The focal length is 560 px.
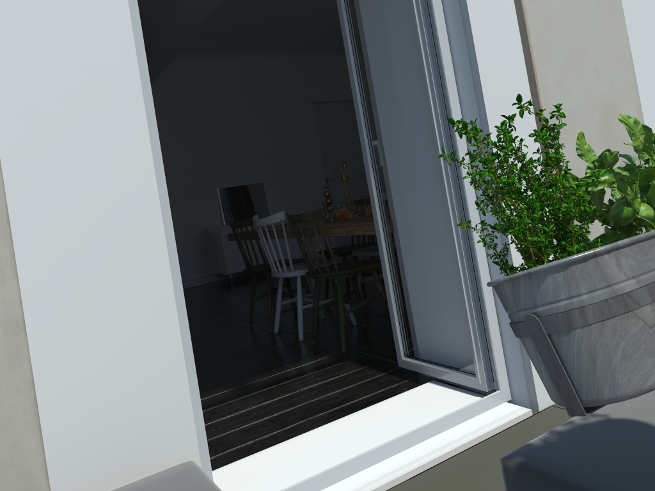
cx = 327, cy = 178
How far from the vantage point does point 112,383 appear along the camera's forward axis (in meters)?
1.32

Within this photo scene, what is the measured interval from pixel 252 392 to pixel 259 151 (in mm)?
5602

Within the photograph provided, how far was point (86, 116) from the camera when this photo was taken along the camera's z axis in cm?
136

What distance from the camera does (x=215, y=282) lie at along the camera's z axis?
7.56 metres

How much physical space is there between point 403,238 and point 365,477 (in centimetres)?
1367

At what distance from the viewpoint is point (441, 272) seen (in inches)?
614

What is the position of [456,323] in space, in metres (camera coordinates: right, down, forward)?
(3.50, 3.95, 15.29)

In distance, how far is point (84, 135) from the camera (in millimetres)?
1355

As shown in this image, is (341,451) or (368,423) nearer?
(341,451)

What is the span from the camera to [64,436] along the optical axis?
126cm

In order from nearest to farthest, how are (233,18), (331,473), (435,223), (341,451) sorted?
(331,473) < (341,451) < (233,18) < (435,223)

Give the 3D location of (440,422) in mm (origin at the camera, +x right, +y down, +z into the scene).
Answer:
(388, 839, 1937)

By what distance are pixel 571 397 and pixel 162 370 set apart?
1053 millimetres

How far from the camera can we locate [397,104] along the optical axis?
637 inches

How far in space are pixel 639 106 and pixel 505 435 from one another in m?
1.46

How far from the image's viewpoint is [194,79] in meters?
7.76

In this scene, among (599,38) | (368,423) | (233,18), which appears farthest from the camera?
(233,18)

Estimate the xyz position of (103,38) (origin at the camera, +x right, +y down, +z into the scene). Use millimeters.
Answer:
(-558, -350, 1402)

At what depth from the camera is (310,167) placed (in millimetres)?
8534

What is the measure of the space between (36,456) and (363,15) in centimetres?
1574

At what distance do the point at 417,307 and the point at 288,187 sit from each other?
782cm

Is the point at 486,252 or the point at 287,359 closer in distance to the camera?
the point at 486,252

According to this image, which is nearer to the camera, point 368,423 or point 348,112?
point 368,423
